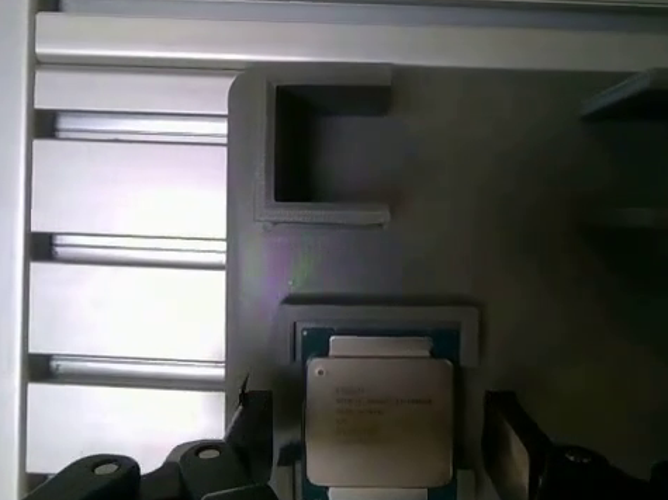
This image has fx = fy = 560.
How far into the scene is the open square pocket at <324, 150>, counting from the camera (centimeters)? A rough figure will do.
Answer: The depth is 17 centimeters.
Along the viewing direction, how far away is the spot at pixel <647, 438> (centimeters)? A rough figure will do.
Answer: That's 17 centimeters.
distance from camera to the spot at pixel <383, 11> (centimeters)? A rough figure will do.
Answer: Around 17 centimeters.
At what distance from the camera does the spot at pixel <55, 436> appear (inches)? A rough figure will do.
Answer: About 7 inches from the camera.
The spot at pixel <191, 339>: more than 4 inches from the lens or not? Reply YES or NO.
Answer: YES
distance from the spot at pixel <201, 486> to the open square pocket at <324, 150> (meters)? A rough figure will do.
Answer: 0.10 meters
